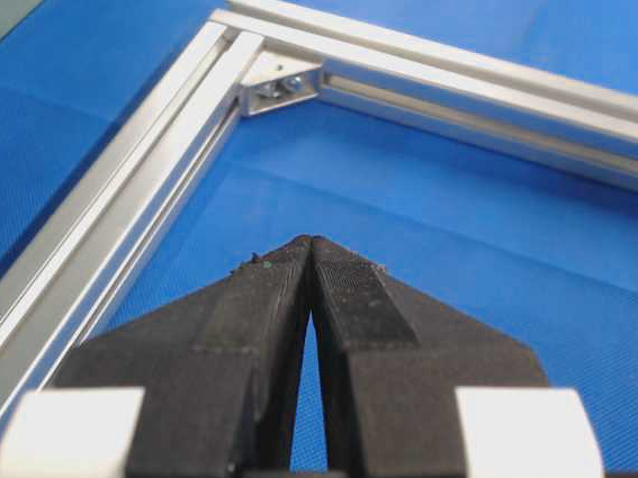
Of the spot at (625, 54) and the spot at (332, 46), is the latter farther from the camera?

No

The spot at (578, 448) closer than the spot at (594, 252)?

Yes

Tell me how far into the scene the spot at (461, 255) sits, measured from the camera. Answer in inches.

10.8in

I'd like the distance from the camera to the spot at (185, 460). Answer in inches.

2.5in

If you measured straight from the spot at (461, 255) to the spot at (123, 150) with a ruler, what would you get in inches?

5.2in

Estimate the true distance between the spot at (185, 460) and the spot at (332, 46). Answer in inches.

10.3in

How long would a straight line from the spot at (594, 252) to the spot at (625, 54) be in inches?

5.5in

